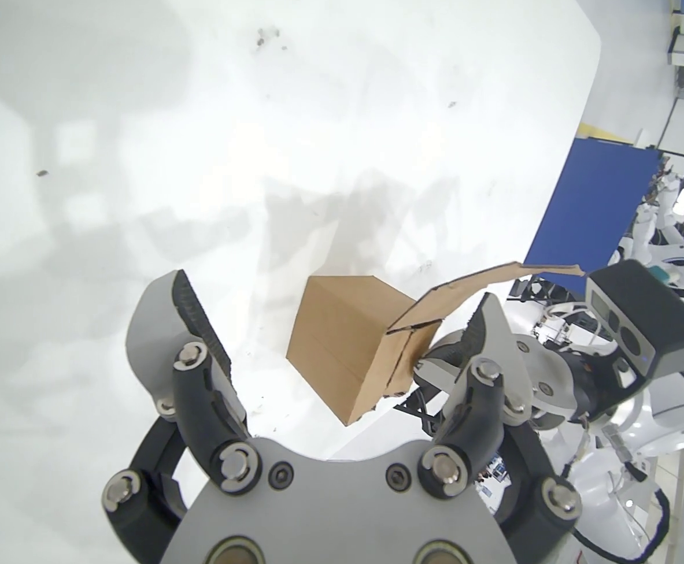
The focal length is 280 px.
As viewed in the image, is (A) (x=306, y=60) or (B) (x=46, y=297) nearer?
(B) (x=46, y=297)

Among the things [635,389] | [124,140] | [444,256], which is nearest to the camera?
[124,140]

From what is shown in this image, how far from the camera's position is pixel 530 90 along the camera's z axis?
31.0 centimetres

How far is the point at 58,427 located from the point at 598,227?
160.9 centimetres

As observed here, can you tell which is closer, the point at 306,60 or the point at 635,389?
the point at 306,60

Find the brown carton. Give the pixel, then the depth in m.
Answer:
[335, 340], 0.197 m

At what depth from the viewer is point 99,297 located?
128 mm

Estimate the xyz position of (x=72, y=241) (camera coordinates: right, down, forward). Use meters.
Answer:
(-0.116, -0.018, 0.111)

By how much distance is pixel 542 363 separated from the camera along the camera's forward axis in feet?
0.72

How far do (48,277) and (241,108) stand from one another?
0.12 metres

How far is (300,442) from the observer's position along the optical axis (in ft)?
1.06

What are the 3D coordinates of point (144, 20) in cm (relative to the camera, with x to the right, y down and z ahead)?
(-7.6, -10.0, 9.5)

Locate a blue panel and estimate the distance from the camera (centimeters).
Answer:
(590, 203), 113.2 centimeters

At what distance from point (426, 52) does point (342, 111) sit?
0.281 feet

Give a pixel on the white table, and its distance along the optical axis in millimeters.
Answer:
(324, 86), 156 millimeters

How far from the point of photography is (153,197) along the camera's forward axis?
0.411 ft

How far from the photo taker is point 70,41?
8.4cm

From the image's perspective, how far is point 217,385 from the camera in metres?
0.08

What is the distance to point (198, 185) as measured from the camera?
13.6 cm

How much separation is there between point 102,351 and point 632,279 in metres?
0.31
